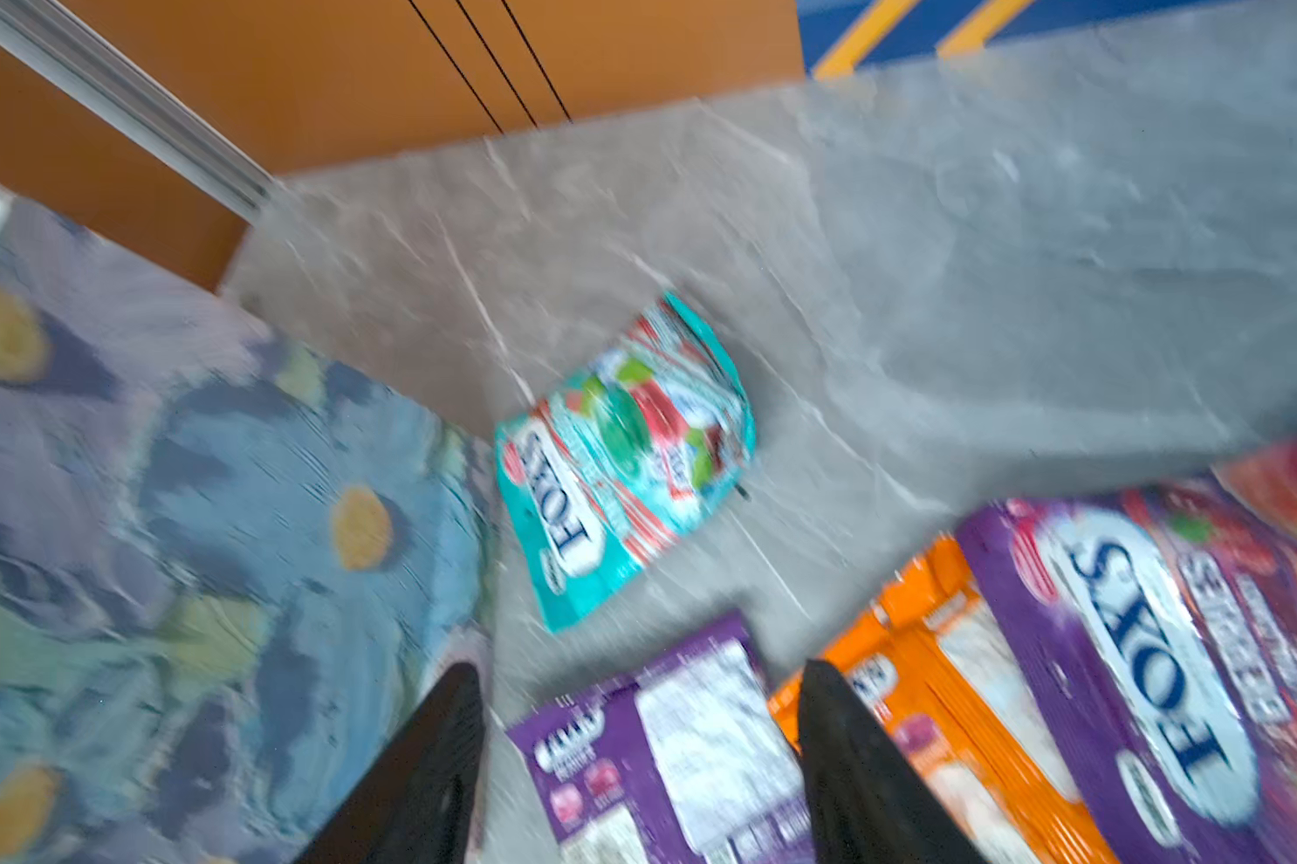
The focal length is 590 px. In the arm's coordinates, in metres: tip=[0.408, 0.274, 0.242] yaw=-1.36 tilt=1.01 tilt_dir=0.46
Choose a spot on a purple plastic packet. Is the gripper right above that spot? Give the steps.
Purple plastic packet: at (666, 773)
Spot straight below the gripper: (811, 693)
Gap right in the image ~ -0.066 m
Gap up in the image ~ -0.030 m
Image right, in the arm's axes = (cos(yaw), sin(yaw)) = (cos(-1.36), sin(-1.36)) = (0.209, -0.978)
Image up, in the arm's axes = (-sin(yaw), cos(yaw)) = (0.978, 0.209)
Move = gap right * image right + gap up * image up = -0.066 * (0.209, -0.978) + (-0.030) * (0.978, 0.209) = (-0.043, 0.058) m
Target = tip + move = (0.408, 0.274) + (-0.043, 0.058) = (0.365, 0.332) m
Distance to move = sqrt((-0.043)**2 + 0.058**2) = 0.072 m
Lined up (within 0.02 m)? 0.072 >= 0.02, so no
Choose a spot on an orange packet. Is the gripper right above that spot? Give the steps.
Orange packet: at (928, 664)
Spot straight below the gripper: (811, 693)
Gap right in the image ~ 0.053 m
Gap up in the image ~ 0.009 m
Image right, in the arm's axes = (cos(yaw), sin(yaw)) = (cos(-1.36), sin(-1.36)) = (0.209, -0.978)
Image up, in the arm's axes = (-sin(yaw), cos(yaw)) = (0.978, 0.209)
Move = gap right * image right + gap up * image up = 0.053 * (0.209, -0.978) + 0.009 * (0.978, 0.209) = (0.020, -0.050) m
Target = tip + move = (0.408, 0.274) + (0.020, -0.050) = (0.428, 0.224) m
Distance to move = sqrt(0.020**2 + (-0.050)**2) = 0.054 m
Lined up (within 0.02 m)? 0.054 >= 0.02, so no
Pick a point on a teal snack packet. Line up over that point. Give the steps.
Teal snack packet: at (625, 453)
Spot straight below the gripper: (811, 693)
Gap right in the image ~ -0.085 m
Gap up in the image ~ 0.116 m
Image right, in the arm's axes = (cos(yaw), sin(yaw)) = (cos(-1.36), sin(-1.36)) = (0.209, -0.978)
Image up, in the arm's axes = (-sin(yaw), cos(yaw)) = (0.978, 0.209)
Move = gap right * image right + gap up * image up = -0.085 * (0.209, -0.978) + 0.116 * (0.978, 0.209) = (0.096, 0.107) m
Target = tip + move = (0.408, 0.274) + (0.096, 0.107) = (0.504, 0.381) m
Distance to move = sqrt(0.096**2 + 0.107**2) = 0.144 m
Lined up before the move (within 0.02 m)? 0.144 >= 0.02, so no
